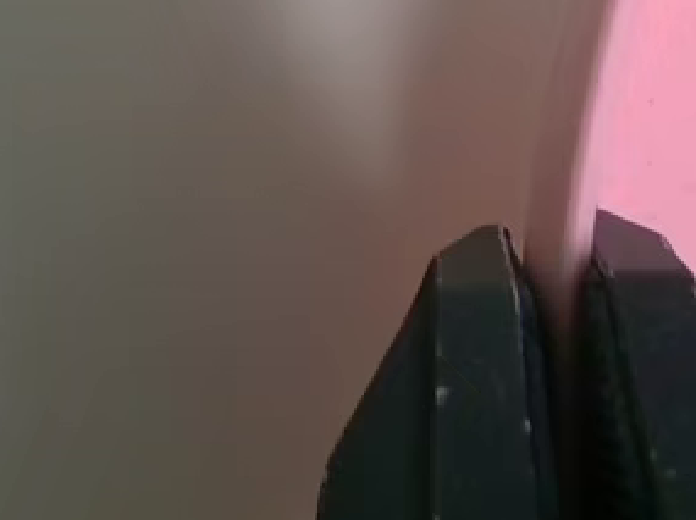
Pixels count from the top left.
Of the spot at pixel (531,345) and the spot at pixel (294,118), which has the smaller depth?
the spot at pixel (531,345)
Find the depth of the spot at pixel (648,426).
approximately 65 mm
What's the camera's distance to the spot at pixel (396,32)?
approximately 146 mm
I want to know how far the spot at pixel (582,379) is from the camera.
approximately 75 mm
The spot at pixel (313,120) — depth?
approximately 134 mm
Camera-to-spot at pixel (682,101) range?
approximately 120 mm
